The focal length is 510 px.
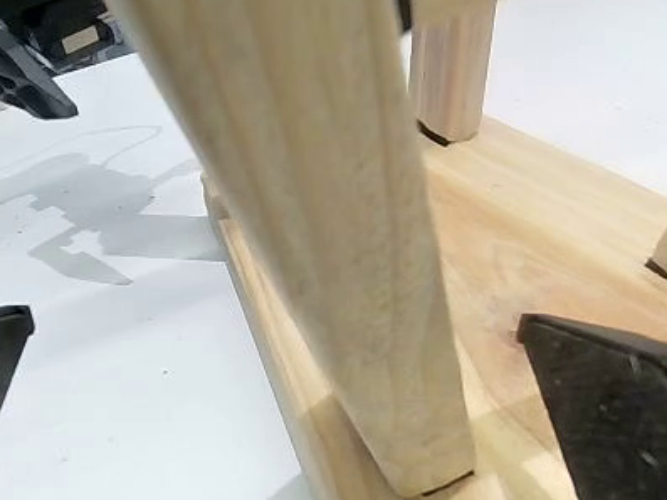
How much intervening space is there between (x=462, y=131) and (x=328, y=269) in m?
0.22

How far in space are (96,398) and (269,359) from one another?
66mm

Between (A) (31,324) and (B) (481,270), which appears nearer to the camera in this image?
(A) (31,324)

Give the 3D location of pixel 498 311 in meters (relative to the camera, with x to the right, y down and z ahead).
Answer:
(0.048, 0.018, 0.154)

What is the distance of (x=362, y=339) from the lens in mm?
75

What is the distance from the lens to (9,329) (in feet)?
0.28

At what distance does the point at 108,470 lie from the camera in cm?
14.5

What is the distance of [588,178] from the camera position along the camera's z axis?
224mm

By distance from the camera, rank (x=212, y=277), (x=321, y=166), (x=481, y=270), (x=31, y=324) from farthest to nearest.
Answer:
(x=212, y=277), (x=481, y=270), (x=31, y=324), (x=321, y=166)

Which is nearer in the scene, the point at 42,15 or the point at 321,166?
the point at 321,166

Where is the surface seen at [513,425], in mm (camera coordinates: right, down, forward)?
(42, 41, 122)

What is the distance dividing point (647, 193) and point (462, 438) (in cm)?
14.3

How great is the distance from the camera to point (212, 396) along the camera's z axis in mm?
164

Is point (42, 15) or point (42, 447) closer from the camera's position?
point (42, 447)

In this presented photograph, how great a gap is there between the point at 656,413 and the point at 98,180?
34.5 cm

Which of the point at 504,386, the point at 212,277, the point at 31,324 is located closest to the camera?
the point at 31,324

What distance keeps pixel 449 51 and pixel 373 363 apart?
0.21 meters

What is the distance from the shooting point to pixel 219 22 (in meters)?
0.05

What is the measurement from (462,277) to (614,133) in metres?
0.15

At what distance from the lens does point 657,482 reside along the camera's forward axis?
0.216ft

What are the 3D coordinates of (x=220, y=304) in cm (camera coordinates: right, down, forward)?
(-4.7, 2.3, 20.6)

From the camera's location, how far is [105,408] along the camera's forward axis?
6.56 inches

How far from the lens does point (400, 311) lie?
0.08 m
